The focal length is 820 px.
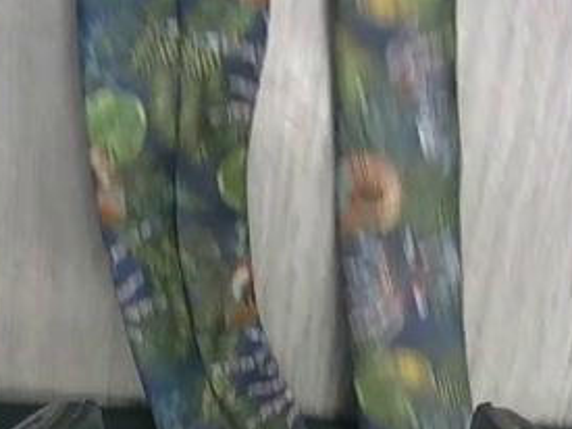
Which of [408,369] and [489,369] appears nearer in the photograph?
[408,369]

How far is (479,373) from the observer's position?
0.248 m

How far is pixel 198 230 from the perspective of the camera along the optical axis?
211 millimetres

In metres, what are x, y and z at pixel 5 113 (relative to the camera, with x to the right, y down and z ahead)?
(-0.070, -0.025, 0.211)

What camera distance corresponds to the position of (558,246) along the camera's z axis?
246mm

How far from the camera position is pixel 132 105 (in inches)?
7.77

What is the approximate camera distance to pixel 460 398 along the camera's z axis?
0.231 meters

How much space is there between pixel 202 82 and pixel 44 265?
2.55 inches

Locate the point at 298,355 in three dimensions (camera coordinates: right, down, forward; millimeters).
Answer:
(4, 41, 237)

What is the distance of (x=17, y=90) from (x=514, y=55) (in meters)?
0.133

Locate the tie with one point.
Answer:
[396,232]

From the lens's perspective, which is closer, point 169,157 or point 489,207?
point 169,157

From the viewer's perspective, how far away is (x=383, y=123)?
0.222 m

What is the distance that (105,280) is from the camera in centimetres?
22.2

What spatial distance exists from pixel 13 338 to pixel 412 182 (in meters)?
0.117

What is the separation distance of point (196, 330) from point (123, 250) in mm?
30

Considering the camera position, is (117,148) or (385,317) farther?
(385,317)

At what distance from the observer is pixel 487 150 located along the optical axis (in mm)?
236
